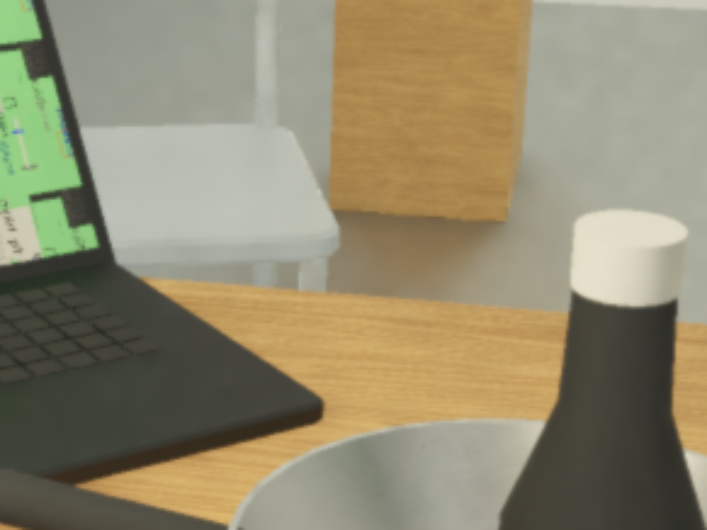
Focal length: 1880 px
How far apart, point to point, are the spot at (428,443) and the spot at (477,409), in millimetres? Number only. Answer: 130
Calculate the distance from the spot at (450,375) to the spot at (120,280). Answer in millimetres. Number only. Answer: 208
hey which is further back, the spot at (450,375) or the spot at (112,193) Answer: spot at (112,193)
Quick one: depth of the spot at (477,409), in millimetres? Number only. Answer: 962
Is the spot at (428,443) nearer the camera than the spot at (120,280) is? (yes/no) Answer: yes
